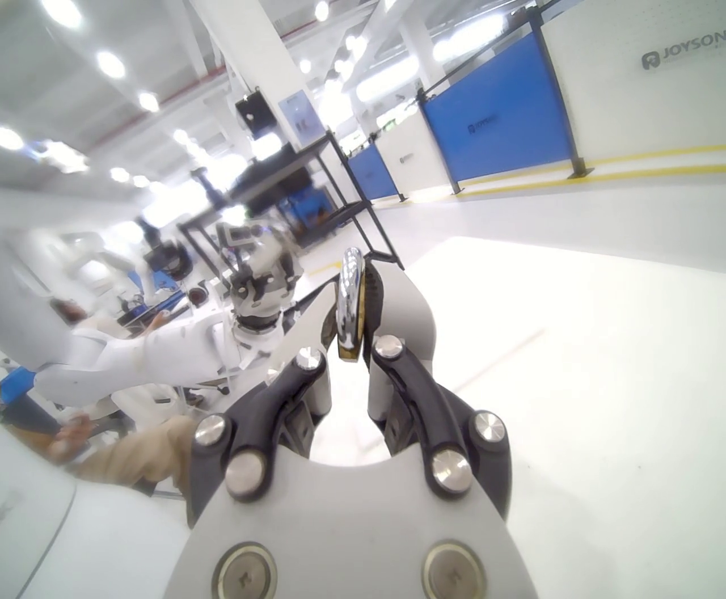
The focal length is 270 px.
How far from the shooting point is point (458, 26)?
440.0 cm

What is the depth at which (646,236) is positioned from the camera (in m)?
1.152

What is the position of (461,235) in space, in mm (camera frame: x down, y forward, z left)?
(-463, 2304, -898)

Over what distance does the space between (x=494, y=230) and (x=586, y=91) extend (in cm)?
104.9

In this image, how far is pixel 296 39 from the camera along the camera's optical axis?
12.972 feet

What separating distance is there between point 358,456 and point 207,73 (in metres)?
5.360

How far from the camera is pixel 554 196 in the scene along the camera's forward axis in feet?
6.242

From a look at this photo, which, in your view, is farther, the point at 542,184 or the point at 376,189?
the point at 376,189

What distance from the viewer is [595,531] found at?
0.610 ft

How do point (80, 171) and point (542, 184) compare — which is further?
point (80, 171)

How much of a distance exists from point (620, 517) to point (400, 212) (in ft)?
13.506

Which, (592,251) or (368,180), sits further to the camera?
(368,180)

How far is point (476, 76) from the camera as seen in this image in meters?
2.224

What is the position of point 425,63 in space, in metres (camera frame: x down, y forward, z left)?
(-3.959, 4.588, -1.222)

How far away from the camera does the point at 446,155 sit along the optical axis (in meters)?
3.087

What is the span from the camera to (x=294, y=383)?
0.261ft

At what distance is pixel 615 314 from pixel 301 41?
17.854 feet
